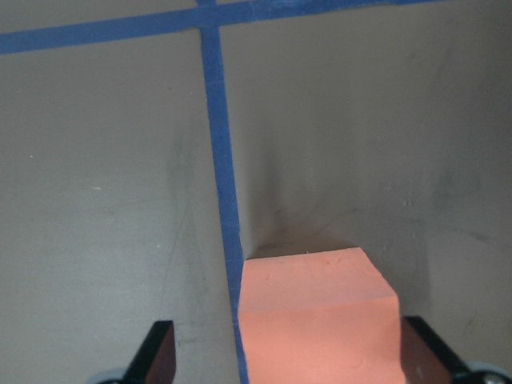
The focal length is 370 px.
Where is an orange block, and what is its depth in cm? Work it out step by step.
Location: (318, 314)
Edges: (240, 326), (398, 314)
Size in the image = √((398 - 240)² + (326 - 314)²) = 158 px
Actual size ≈ 6.1 cm
Distance = focal length · actual size / size in the image = 370 · 6.1 / 158 = 14.3 cm
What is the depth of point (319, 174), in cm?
19.3
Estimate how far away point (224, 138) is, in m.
0.192
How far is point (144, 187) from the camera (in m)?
0.198
